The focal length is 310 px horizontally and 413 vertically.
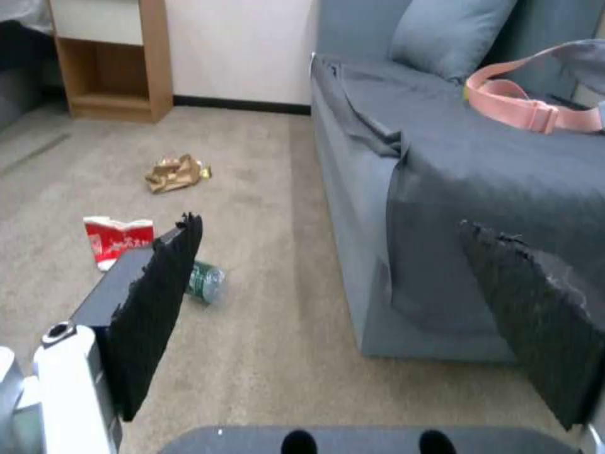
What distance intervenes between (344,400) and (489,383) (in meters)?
0.277

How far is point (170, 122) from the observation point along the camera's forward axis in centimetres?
156.5

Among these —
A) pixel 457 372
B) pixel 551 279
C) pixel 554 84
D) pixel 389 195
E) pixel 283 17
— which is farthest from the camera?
pixel 283 17

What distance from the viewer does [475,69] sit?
1010mm

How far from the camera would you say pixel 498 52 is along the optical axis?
1.079m

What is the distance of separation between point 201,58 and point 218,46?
108 mm

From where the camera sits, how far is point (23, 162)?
1082 mm

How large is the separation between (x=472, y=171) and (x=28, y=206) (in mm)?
1121

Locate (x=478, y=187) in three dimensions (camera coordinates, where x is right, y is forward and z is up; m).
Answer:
(0.225, 0.391, 0.039)

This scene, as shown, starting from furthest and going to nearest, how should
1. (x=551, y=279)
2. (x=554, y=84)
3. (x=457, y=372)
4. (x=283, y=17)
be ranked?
1. (x=283, y=17)
2. (x=554, y=84)
3. (x=457, y=372)
4. (x=551, y=279)

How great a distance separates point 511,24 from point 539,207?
89.8cm

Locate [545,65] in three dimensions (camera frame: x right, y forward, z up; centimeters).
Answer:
(74.3, 93.2, 37.2)

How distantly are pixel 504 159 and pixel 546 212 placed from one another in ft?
0.250

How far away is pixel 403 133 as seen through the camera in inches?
17.33

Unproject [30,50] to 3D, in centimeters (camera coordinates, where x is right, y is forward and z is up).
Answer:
(-118.3, 133.5, 58.0)

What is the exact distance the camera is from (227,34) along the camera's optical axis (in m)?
1.677

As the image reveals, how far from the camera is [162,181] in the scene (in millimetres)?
1002

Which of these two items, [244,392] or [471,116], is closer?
[244,392]

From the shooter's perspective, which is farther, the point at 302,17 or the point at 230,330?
the point at 302,17

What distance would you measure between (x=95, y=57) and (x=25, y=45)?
352 millimetres

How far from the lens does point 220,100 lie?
71.49 inches

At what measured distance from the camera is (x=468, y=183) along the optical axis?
1.280ft

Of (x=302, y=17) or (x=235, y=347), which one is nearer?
(x=235, y=347)
